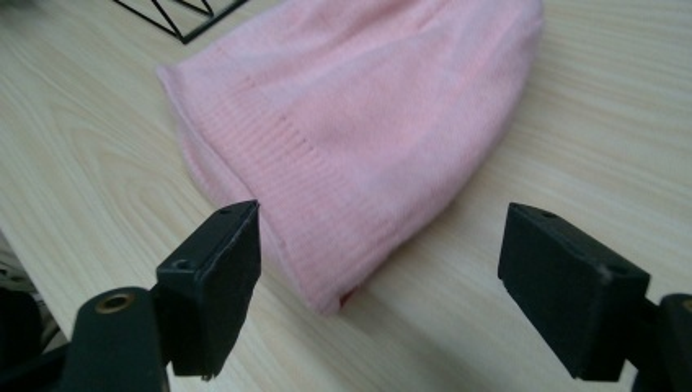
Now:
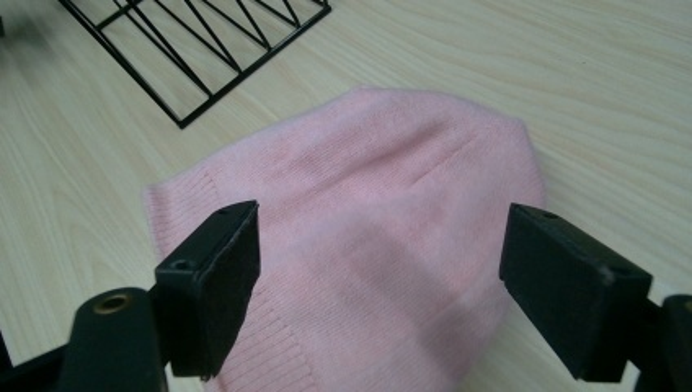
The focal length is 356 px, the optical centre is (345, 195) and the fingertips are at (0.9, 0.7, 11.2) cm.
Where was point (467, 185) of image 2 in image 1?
[468, 19]
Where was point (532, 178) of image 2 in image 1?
[530, 17]
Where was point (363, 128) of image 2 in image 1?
out of view
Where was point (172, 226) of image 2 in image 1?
[188, 88]
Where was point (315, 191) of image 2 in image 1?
[328, 47]
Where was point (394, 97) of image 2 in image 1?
out of view
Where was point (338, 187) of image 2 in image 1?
[349, 42]
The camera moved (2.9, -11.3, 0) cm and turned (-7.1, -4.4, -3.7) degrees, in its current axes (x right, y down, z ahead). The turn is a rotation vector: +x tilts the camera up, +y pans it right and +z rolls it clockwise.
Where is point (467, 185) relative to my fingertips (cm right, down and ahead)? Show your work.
In image 1: (468, 19)
Lens distortion: small
Corrected for the turn = (468, 19) rotated by (7.1, 4.4, 3.7) degrees = (524, -36)
Disparity in y = -36 - 185 = -221 px
Pixels from centre = -36 - 195 = -231 px
Depth = (focal length * move down - pixels from centre * move ahead) / disparity = (356 * (-11.3) - (-231) * 0) / (-221) = (-4022.8 - 0) / (-221) = -4022.8 / (-221) = 18.2 cm
Right of the camera = (x - centre x) * depth / focal length = (467 - 345) * 18.2 / 356 = 6.2 cm
Down from the camera = (y - centre y) * depth / focal length = (185 - 195) * 18.2 / 356 = -0.5 cm
Offset = (right, down, depth) - fingertips = (6.2, -0.5, 18.2) - (0.9, 0.7, 11.2) = (5.3, -1.2, 7.0) cm
Between the fingers? no
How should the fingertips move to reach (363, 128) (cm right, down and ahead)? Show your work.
In image 1: out of view, so can't triangulate
Depth by eye ≈ 19.2 cm
Right of the camera = (x - centre x) * depth / focal length = (363 - 345) * 19.2 / 356 = 1.0 cm
Down from the camera = (y - centre y) * depth / focal length = (128 - 195) * 19.2 / 356 = -3.6 cm
Offset = (right, down, depth) - fingertips = (1.0, -3.6, 19.2) - (0.9, 0.7, 11.2) = (0.1, -4.3, 8.0) cm
Between the fingers? no
